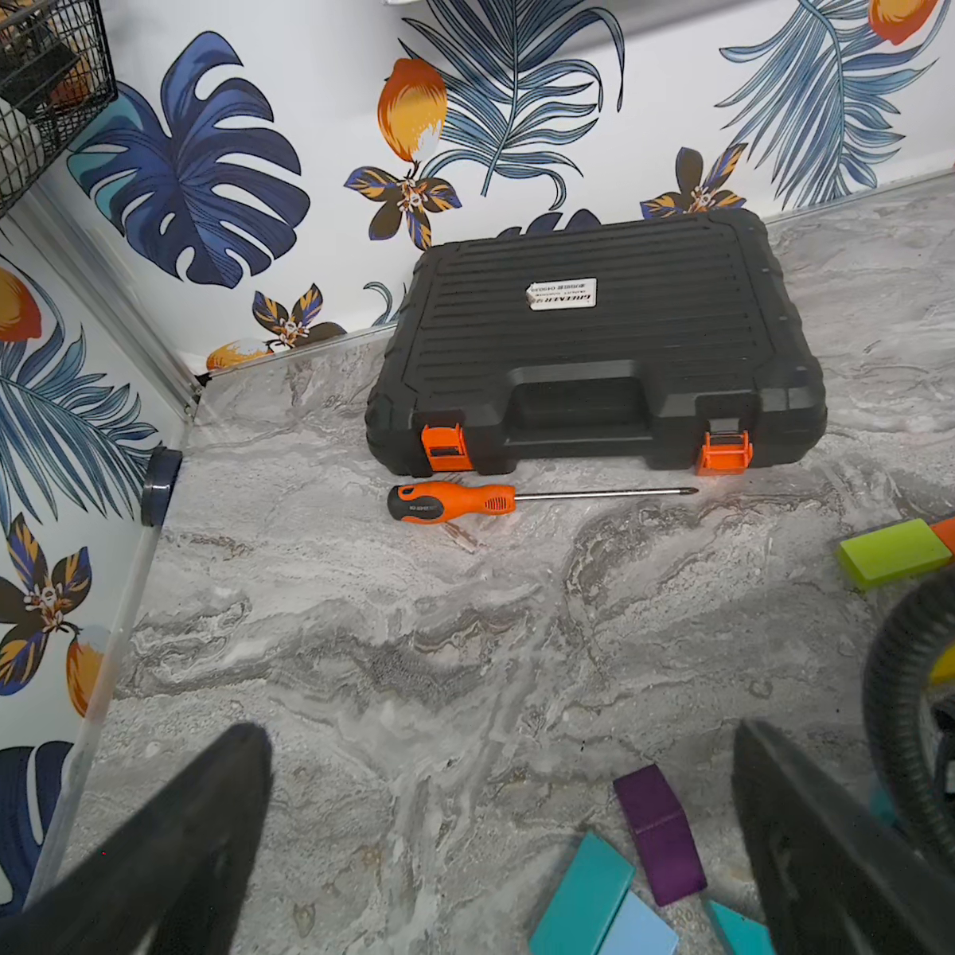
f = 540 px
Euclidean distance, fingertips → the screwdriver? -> 0.36 meters.
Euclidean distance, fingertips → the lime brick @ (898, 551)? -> 0.38 meters.
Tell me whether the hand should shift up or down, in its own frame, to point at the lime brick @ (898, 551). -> Down.
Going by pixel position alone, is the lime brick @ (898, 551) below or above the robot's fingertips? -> Above.
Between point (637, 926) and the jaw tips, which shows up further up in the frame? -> The jaw tips.
